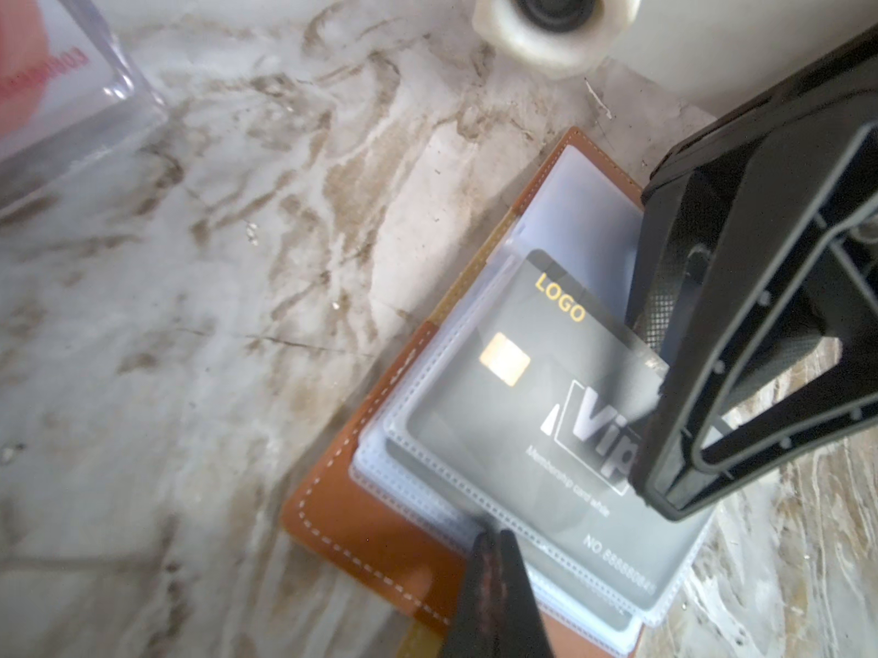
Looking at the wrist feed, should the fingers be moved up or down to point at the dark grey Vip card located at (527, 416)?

Looks like up.

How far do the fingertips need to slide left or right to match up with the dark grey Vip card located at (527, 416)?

For the dark grey Vip card located at (527, 416): 9 millimetres right.

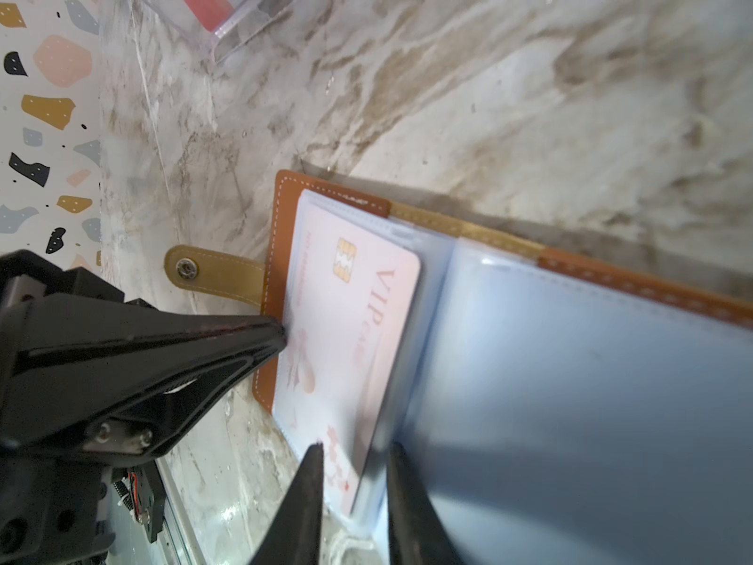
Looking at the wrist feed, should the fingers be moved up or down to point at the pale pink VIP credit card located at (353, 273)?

Looks like up.

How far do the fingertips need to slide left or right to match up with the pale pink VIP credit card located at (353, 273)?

For the pale pink VIP credit card located at (353, 273): 1 millimetre right.

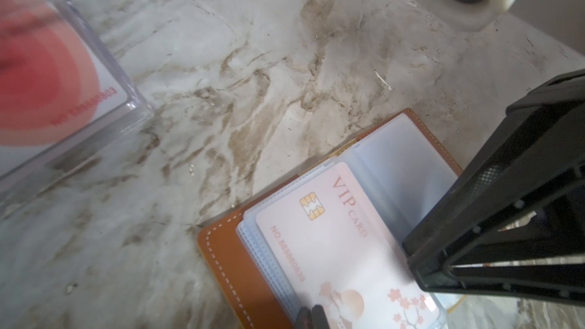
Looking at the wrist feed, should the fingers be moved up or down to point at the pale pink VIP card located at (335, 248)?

Looks like up.

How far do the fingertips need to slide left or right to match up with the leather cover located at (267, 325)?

For the leather cover located at (267, 325): 18 millimetres left.

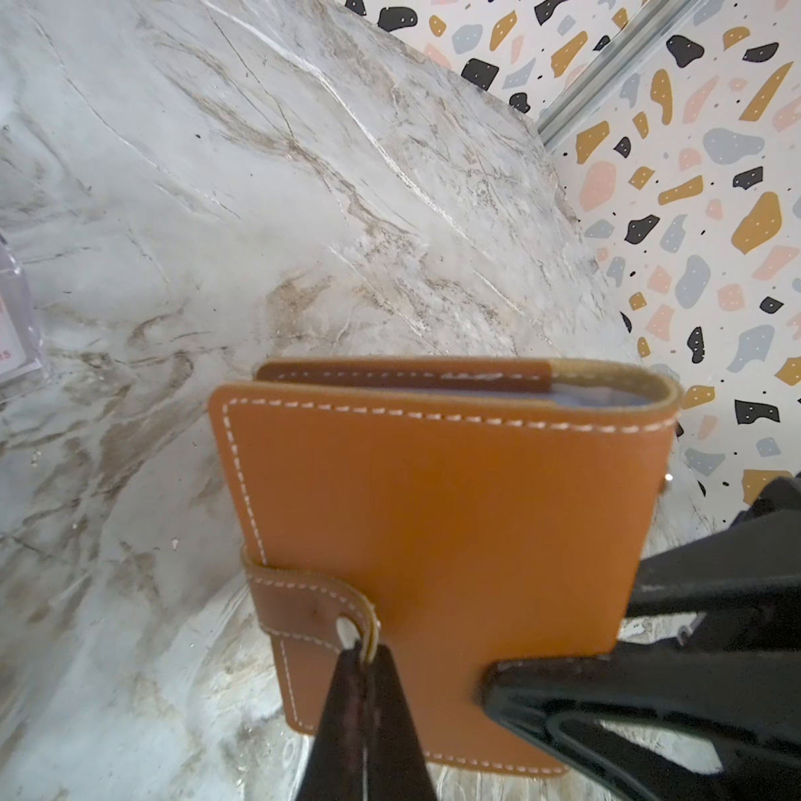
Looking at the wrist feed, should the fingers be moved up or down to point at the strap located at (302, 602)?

Looks like up.

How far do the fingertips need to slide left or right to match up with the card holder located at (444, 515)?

For the card holder located at (444, 515): 15 millimetres right.

